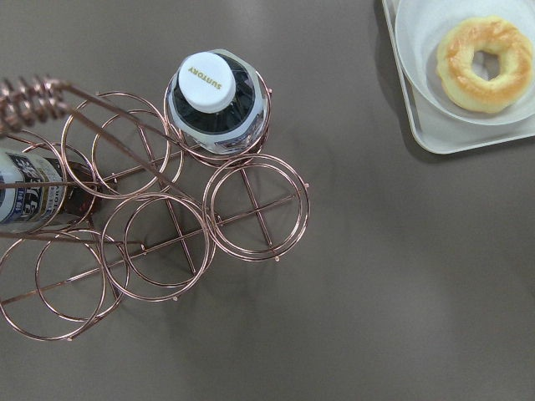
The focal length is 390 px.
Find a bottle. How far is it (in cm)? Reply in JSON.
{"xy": [216, 98], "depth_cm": 21.4}
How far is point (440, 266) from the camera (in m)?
0.431
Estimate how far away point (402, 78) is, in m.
0.425
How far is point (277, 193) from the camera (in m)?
0.429
